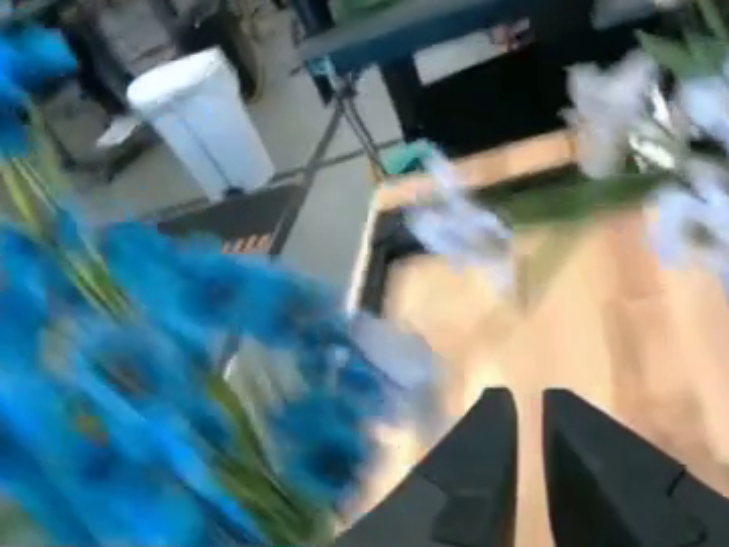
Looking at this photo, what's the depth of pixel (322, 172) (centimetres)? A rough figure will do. It's roughly 311 centimetres from the lens.
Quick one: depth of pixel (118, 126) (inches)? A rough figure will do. Maybe 175 inches.
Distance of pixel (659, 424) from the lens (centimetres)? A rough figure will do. Roughly 43 centimetres.
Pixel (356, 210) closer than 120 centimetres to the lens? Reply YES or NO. NO.
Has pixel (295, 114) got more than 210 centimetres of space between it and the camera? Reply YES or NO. YES.
